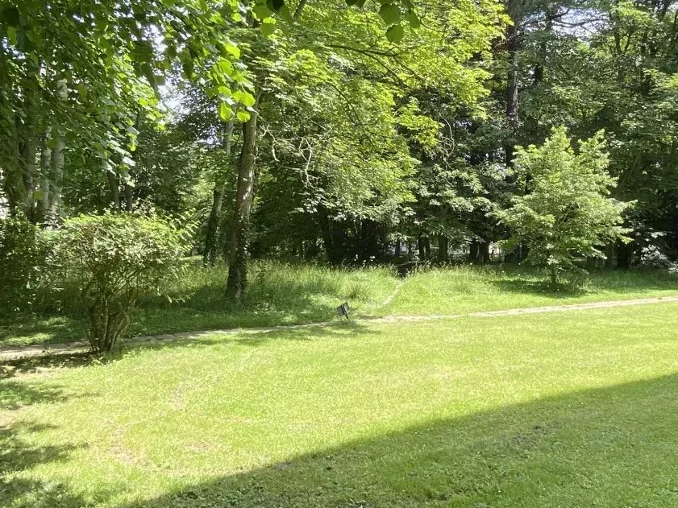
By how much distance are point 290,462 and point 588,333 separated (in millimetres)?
6835

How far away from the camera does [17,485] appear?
5.05 metres

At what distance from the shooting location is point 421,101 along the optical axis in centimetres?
1935

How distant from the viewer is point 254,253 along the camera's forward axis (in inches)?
1007

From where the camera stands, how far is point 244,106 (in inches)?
206

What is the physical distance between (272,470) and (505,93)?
2208cm

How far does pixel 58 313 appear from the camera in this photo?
13.5 m

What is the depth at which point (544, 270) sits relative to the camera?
18.1 meters

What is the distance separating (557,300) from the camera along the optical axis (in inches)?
590

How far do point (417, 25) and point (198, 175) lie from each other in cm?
2238

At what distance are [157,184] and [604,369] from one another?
19.7 metres

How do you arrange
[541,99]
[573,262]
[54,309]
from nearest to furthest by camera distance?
[54,309] < [573,262] < [541,99]

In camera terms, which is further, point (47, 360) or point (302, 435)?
point (47, 360)

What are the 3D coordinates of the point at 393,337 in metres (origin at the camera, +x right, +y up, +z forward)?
(0.98, -1.30, 10.59)

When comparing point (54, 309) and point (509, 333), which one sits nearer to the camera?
point (509, 333)

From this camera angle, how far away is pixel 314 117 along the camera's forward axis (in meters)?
13.7

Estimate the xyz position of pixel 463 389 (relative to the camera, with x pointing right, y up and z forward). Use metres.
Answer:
(1.41, -1.44, 7.06)

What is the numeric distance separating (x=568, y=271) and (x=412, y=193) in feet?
16.5

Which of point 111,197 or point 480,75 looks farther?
point 111,197

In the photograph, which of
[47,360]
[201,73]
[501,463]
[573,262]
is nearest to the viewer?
[501,463]

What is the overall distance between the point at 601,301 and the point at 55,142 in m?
12.3

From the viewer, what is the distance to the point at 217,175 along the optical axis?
21.4 meters

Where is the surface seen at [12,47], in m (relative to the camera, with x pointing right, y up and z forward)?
(-2.90, 1.92, 6.14)
